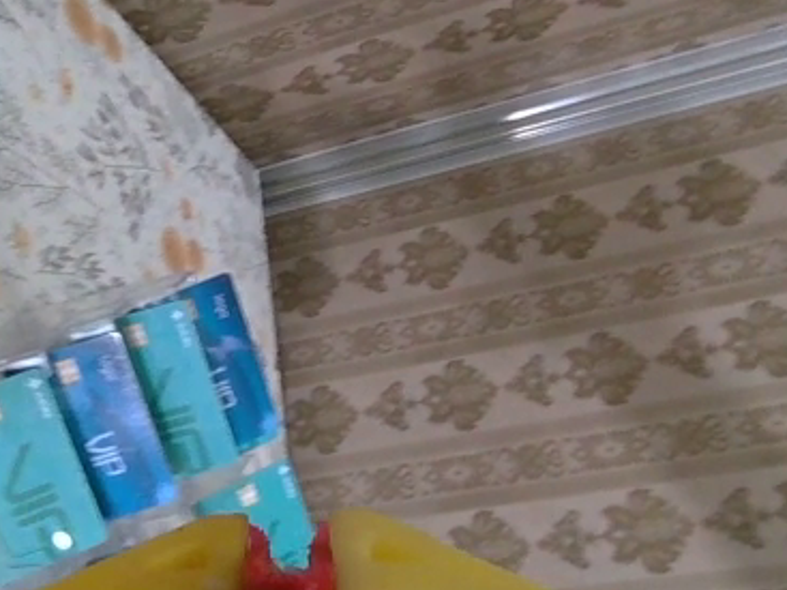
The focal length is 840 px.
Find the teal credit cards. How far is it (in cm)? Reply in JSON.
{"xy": [181, 391], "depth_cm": 39.5}
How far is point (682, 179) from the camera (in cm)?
78.3
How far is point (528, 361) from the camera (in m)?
0.774
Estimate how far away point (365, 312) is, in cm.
85.1
